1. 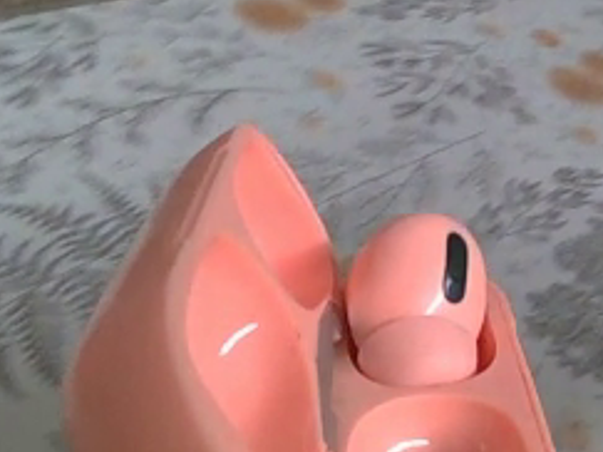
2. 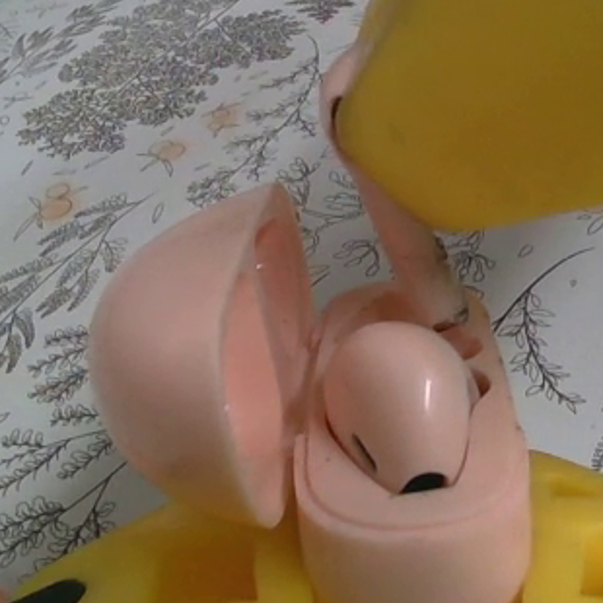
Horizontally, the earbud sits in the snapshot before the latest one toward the right.
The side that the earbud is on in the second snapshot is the right.
